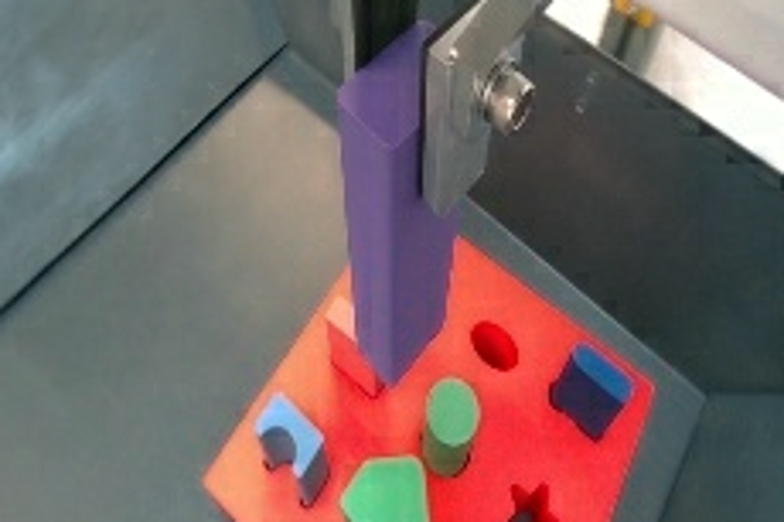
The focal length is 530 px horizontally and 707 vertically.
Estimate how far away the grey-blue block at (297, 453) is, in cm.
31.7
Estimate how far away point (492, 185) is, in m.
0.50
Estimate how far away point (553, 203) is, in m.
0.46
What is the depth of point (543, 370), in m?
0.39
